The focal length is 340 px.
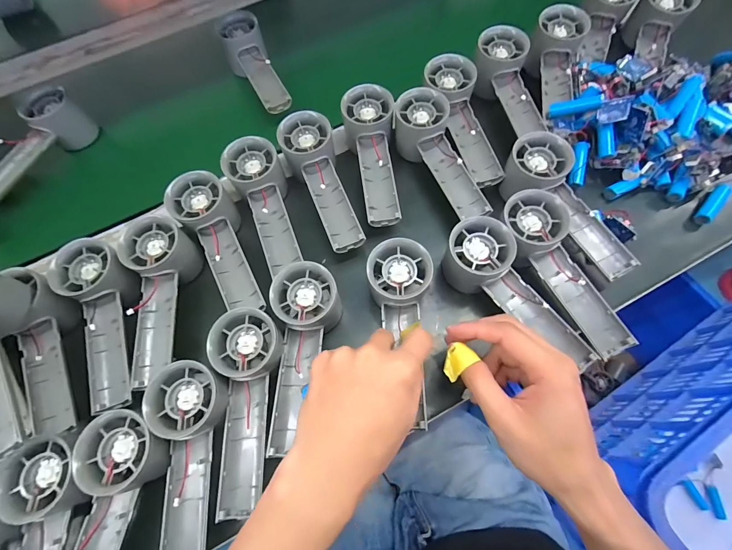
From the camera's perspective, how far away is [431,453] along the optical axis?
397mm

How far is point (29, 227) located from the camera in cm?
45.3

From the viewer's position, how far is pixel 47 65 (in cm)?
50.4

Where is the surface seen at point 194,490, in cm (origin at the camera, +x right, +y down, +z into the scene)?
(-13.7, 17.1, 26.8)

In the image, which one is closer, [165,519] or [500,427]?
[500,427]

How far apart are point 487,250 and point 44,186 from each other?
22.32 inches

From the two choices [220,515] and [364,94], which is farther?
[364,94]

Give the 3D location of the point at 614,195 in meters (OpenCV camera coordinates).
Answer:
(0.261, -0.083, 0.353)

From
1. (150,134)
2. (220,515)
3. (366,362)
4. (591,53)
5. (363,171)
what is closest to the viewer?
(366,362)

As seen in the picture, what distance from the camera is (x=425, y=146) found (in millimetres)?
367

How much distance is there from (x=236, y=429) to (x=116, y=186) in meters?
0.418

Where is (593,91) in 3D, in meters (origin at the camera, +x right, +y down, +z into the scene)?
(0.244, -0.197, 0.360)

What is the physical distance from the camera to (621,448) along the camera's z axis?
0.460 meters

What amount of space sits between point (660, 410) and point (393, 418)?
0.533 meters

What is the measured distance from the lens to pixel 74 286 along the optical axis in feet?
1.032

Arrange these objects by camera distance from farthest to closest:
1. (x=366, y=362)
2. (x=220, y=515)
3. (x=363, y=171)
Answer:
(x=363, y=171) → (x=220, y=515) → (x=366, y=362)

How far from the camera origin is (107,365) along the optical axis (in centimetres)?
30.8

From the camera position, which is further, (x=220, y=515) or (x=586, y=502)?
(x=220, y=515)

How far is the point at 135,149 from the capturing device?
19.08 inches

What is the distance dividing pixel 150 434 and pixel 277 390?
0.317 feet

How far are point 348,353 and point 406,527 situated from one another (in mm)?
311

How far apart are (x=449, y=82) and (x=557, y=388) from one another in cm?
33.4

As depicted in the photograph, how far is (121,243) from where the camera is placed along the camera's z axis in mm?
317
